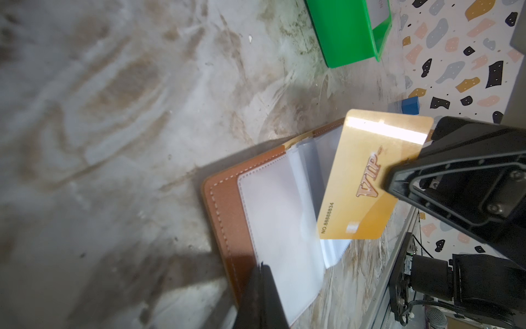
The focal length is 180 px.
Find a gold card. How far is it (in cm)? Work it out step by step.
Location: (355, 182)
Endpoints: (356, 239), (391, 113)
Apparent size = sqrt((391 - 356)**2 + (239 - 113)**2) = 131 px
Actual size ~ 8.7 cm
Depth = focal length * actual size / apparent size = 180 * 8.7 / 131 = 12.0 cm
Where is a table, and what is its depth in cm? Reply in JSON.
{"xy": [142, 113], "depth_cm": 6.9}
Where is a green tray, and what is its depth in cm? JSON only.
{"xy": [344, 31], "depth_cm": 14.6}
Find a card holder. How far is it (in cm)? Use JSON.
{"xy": [225, 205], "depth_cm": 8.6}
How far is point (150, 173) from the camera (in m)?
0.070
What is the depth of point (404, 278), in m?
0.337
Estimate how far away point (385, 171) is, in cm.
11.8
